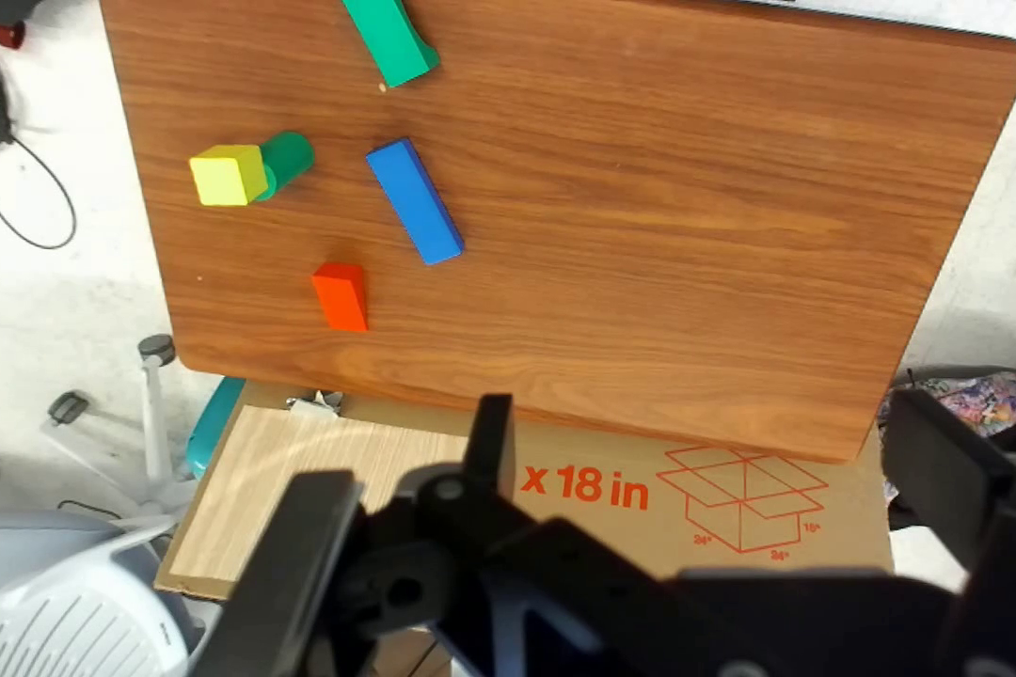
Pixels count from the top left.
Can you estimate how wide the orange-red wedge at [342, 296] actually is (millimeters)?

38 millimeters

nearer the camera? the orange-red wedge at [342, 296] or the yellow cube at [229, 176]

the yellow cube

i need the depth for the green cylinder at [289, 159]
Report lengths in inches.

18.4 inches

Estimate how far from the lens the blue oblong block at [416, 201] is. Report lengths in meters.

0.493 meters

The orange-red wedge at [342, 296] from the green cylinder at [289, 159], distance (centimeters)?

11.6 centimeters

